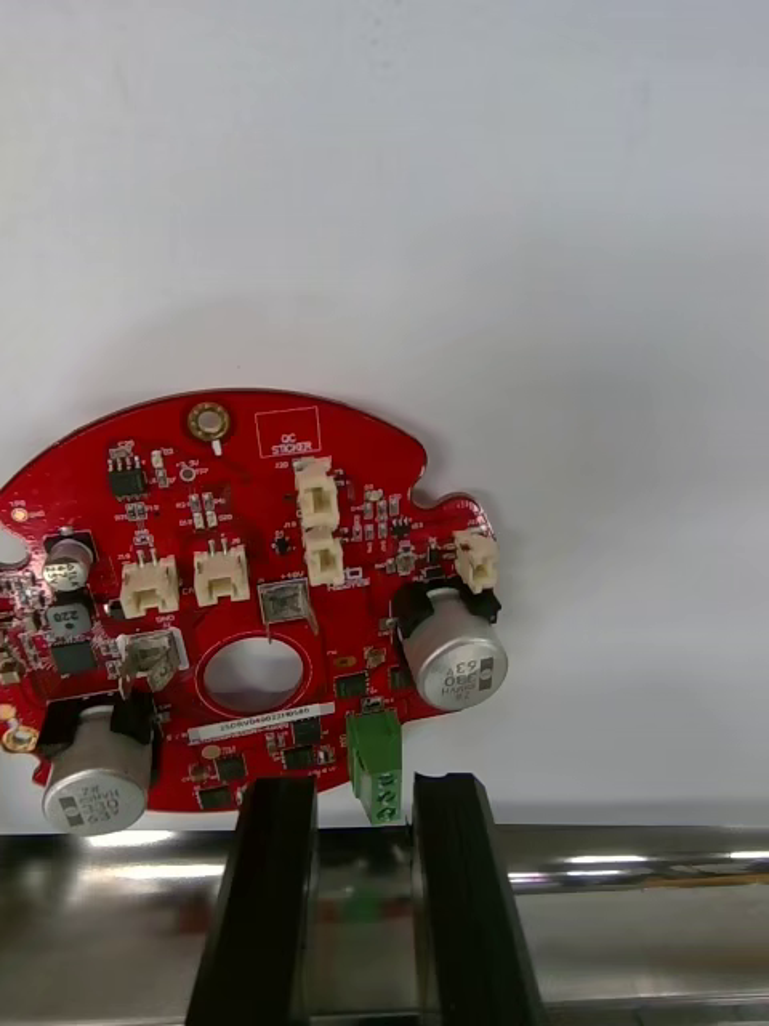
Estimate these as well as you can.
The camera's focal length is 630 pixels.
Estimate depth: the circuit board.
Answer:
Around 10.2cm.
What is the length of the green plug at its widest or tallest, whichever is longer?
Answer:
Probably 2.2cm.
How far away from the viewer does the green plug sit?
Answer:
It's 11.7cm away.
